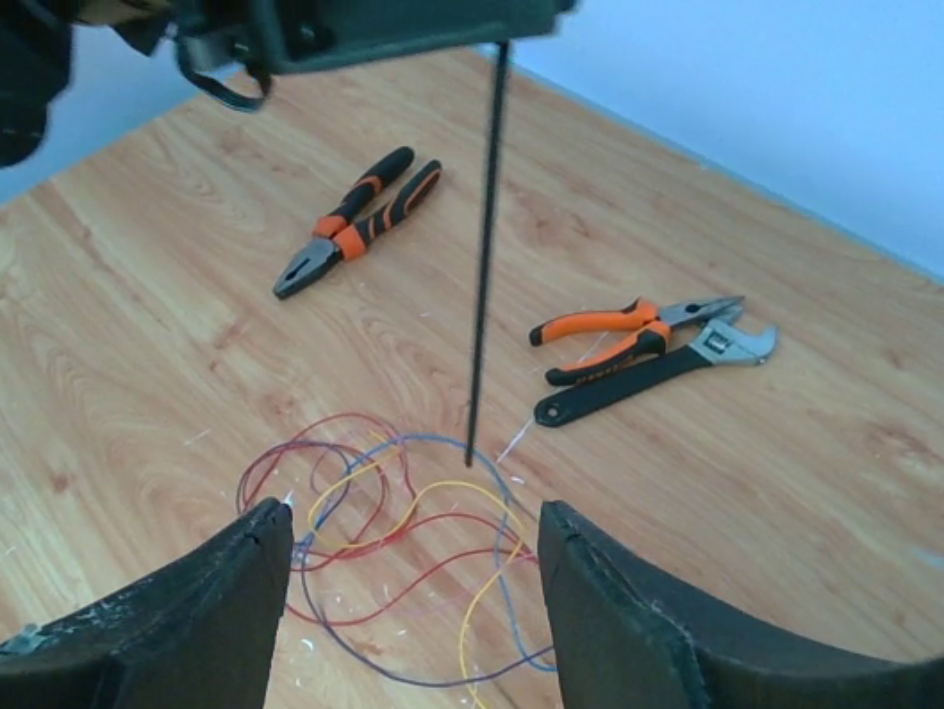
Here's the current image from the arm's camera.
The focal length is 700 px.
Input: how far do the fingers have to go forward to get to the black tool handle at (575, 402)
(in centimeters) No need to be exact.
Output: Looks like 25 cm.
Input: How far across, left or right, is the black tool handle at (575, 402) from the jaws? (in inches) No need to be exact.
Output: It comes to 5 in right.
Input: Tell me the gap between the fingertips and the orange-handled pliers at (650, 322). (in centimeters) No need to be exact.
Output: approx 41 cm
